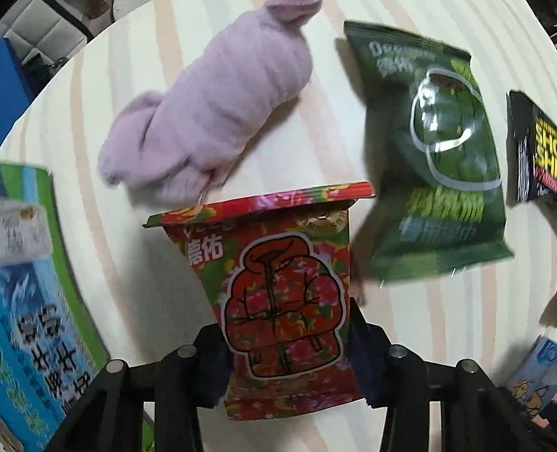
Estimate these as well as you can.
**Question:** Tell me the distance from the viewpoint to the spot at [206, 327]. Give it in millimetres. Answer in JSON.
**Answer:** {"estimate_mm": 92}

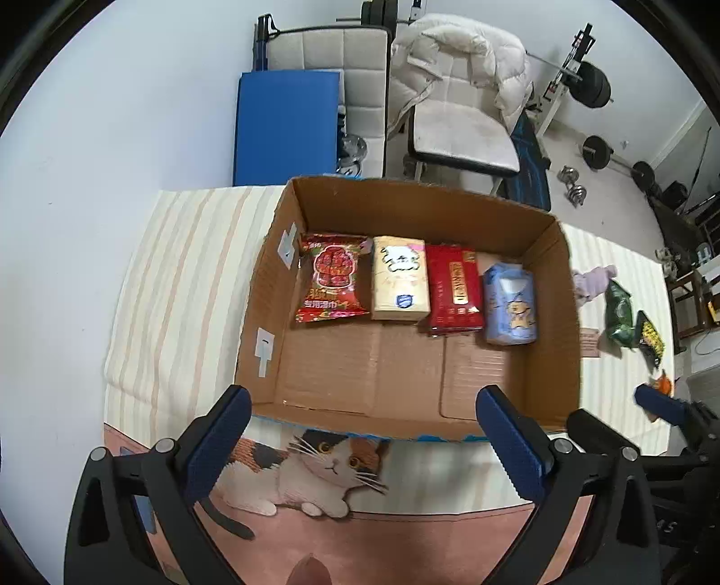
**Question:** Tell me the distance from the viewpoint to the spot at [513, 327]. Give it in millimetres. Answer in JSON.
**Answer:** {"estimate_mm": 292}

